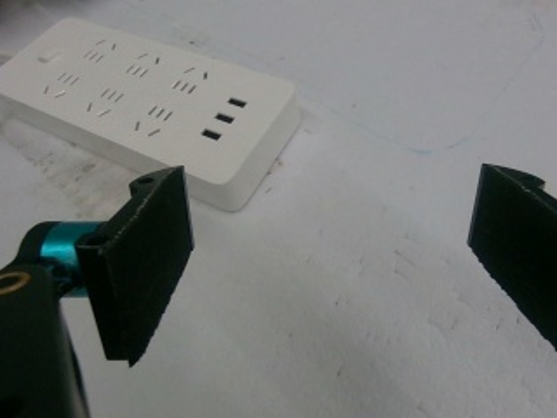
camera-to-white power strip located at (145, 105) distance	0.244 m.
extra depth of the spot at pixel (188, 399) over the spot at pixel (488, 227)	0.080 m.
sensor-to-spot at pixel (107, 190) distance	0.251 m.
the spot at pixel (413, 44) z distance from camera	0.285 m.
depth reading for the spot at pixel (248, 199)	0.231 m.
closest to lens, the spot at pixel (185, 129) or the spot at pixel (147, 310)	The spot at pixel (147, 310).
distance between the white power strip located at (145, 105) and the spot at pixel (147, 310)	0.190 m.
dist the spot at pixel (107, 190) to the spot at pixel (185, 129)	0.069 m.
